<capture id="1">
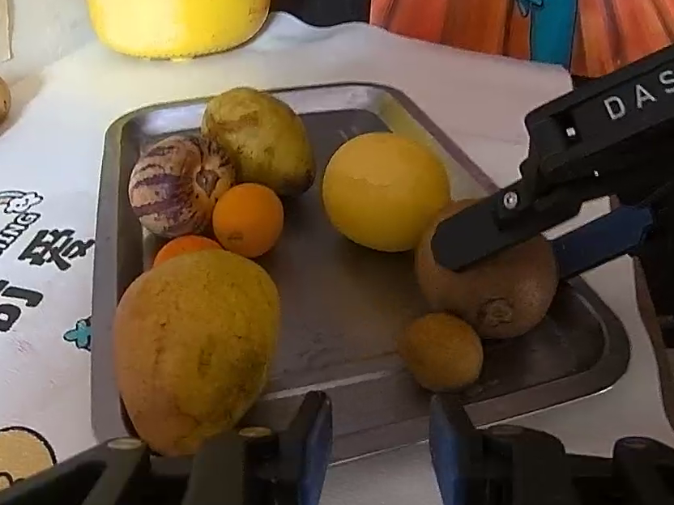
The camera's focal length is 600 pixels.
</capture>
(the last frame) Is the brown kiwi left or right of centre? Right
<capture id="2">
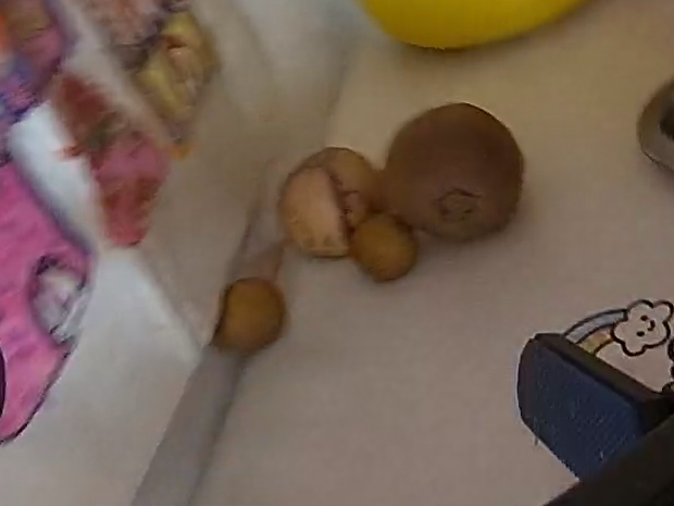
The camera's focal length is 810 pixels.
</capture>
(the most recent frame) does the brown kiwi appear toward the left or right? Right
